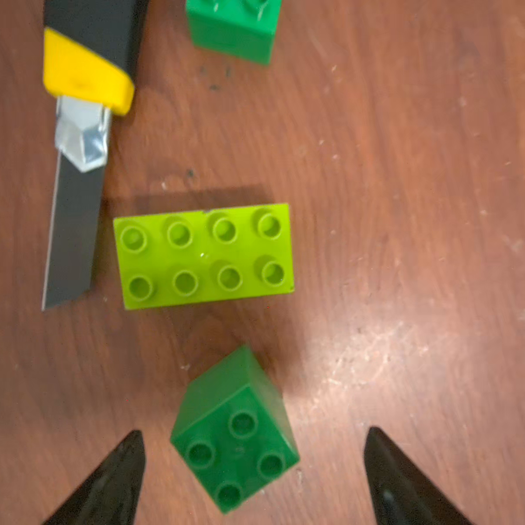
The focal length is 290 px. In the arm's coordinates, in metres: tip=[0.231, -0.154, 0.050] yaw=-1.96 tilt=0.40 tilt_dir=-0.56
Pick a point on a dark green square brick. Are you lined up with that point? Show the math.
Dark green square brick: at (234, 450)
Spot straight below the gripper: (258, 437)
Error right in the image ≈ -0.007 m
Error up in the image ≈ -0.003 m
Image right, in the arm's axes = (cos(yaw), sin(yaw)) = (cos(-1.96), sin(-1.96)) = (-0.379, -0.925)
Image up, in the arm's axes = (-sin(yaw), cos(yaw)) = (0.925, -0.379)
Move = error right × image right + error up × image up = -0.007 × (-0.379, -0.925) + (-0.003) × (0.925, -0.379) = (0.000, 0.008) m
Goal = tip + move = (0.231, -0.154) + (0.000, 0.008) = (0.231, -0.146) m
Length of the move = √(0.000² + 0.008²) = 0.008 m
Lined up (within 0.02 m)? 0.008 < 0.02, so yes
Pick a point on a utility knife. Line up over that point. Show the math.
Utility knife: at (89, 54)
Spot straight below the gripper: (258, 437)
Error right in the image ≈ -0.058 m
Error up in the image ≈ 0.122 m
Image right, in the arm's axes = (cos(yaw), sin(yaw)) = (cos(-1.96), sin(-1.96)) = (-0.379, -0.925)
Image up, in the arm's axes = (-sin(yaw), cos(yaw)) = (0.925, -0.379)
Move = error right × image right + error up × image up = -0.058 × (-0.379, -0.925) + 0.122 × (0.925, -0.379) = (0.135, 0.007) m
Goal = tip + move = (0.231, -0.154) + (0.135, 0.007) = (0.366, -0.147) m
Length of the move = √(0.135² + 0.007²) = 0.135 m
Lined up before the move (within 0.02 m)? 0.135 ≥ 0.02, so no
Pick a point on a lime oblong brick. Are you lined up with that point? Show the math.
Lime oblong brick: at (205, 257)
Spot straight below the gripper: (258, 437)
Error right in the image ≈ -0.017 m
Error up in the image ≈ 0.055 m
Image right, in the arm's axes = (cos(yaw), sin(yaw)) = (cos(-1.96), sin(-1.96)) = (-0.379, -0.925)
Image up, in the arm's axes = (-sin(yaw), cos(yaw)) = (0.925, -0.379)
Move = error right × image right + error up × image up = -0.017 × (-0.379, -0.925) + 0.055 × (0.925, -0.379) = (0.057, -0.005) m
Goal = tip + move = (0.231, -0.154) + (0.057, -0.005) = (0.288, -0.159) m
Length of the move = √(0.057² + (-0.005)²) = 0.057 m
Lined up (within 0.02 m)? 0.057 ≥ 0.02, so no
